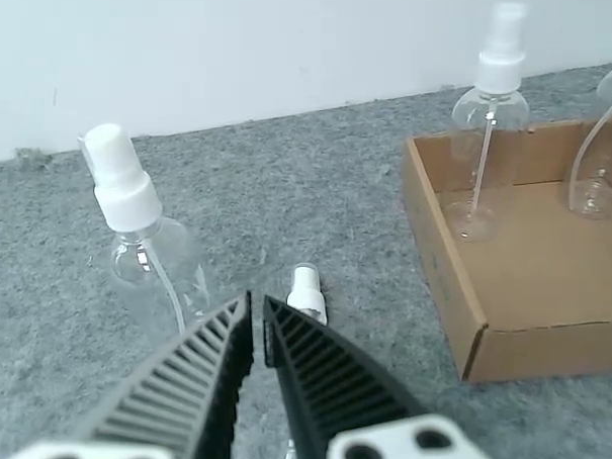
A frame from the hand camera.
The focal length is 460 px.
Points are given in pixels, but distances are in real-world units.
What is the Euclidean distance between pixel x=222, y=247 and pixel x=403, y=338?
About 19.1 centimeters.

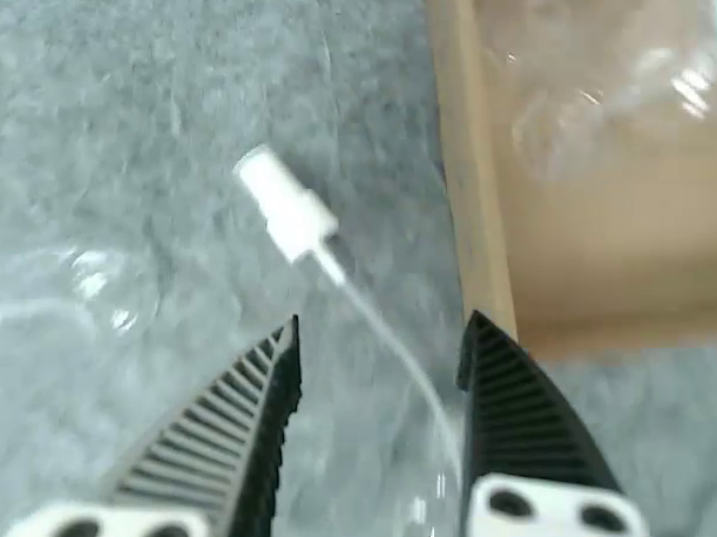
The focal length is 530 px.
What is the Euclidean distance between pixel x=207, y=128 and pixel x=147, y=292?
About 7.2 centimeters.

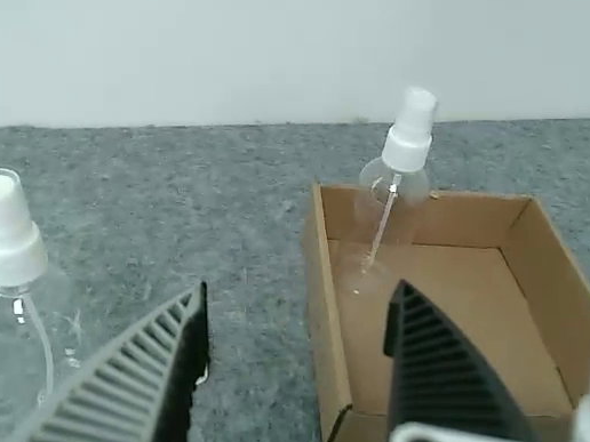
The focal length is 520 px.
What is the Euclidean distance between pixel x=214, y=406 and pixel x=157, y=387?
About 25.7 centimeters.

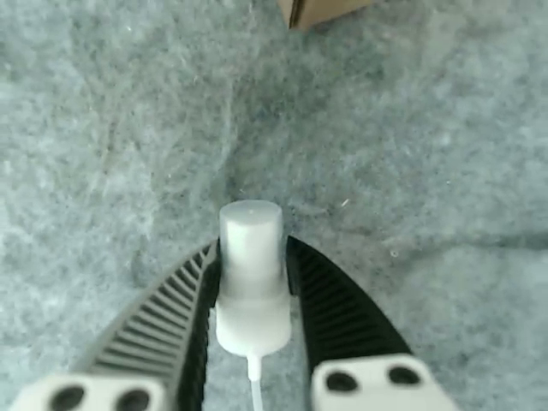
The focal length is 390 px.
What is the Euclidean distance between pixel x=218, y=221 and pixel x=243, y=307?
About 3.2 centimeters.

